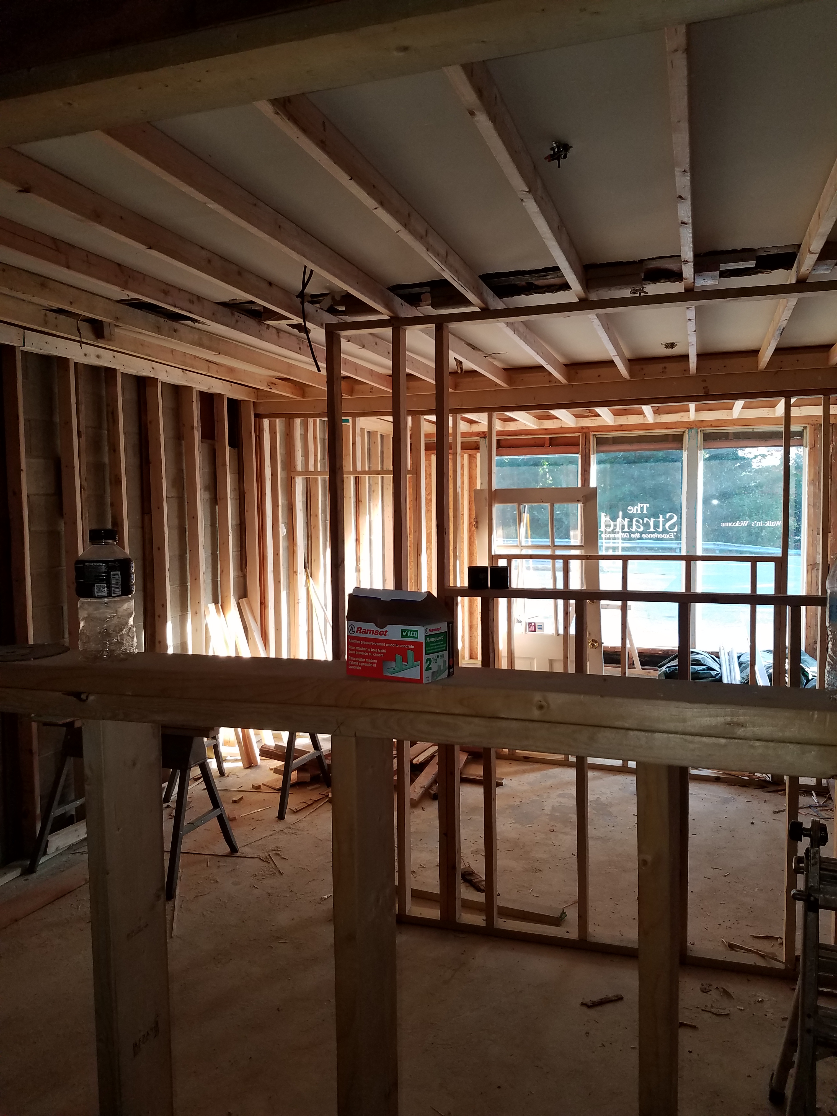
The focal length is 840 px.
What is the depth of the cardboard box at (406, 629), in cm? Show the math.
Endpoints: (347, 635), (452, 635)
Real size ≈ 14.3 cm
Apparent size = 452 − 347 = 105 px
Depth = focal length × real size ÷ apparent size = 840 × 14.3 ÷ 105 = 114.4 cm
